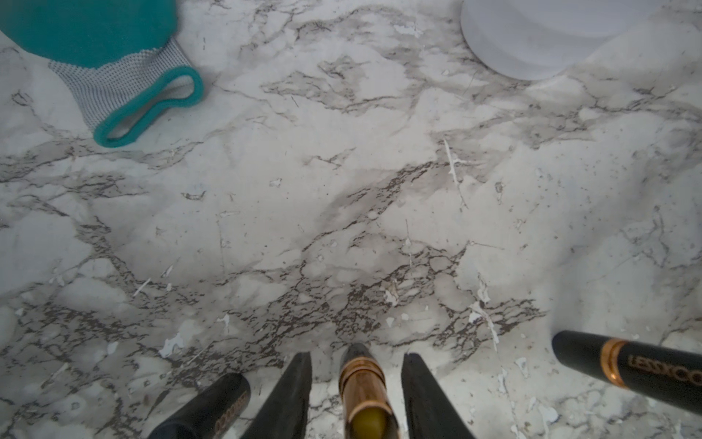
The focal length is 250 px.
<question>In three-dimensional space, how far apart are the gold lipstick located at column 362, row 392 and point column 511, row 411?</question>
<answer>0.105 m.</answer>
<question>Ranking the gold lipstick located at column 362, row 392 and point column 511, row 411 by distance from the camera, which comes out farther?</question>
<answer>Point column 511, row 411.</answer>
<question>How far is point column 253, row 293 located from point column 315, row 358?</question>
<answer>0.048 m.</answer>
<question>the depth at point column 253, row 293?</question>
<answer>0.137 m.</answer>
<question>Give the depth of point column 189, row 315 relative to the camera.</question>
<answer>0.133 m.</answer>
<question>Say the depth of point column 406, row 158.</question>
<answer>0.159 m.</answer>
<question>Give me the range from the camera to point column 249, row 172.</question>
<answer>0.151 m.</answer>
